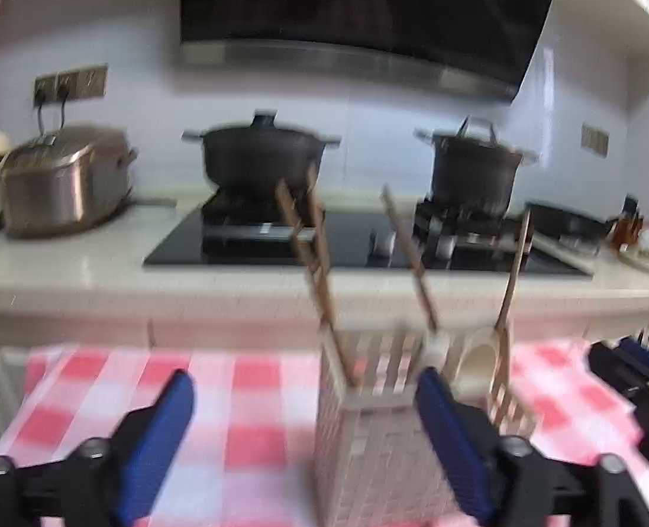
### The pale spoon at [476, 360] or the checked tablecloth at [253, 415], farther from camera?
The checked tablecloth

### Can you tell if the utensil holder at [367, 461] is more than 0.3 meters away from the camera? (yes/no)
No

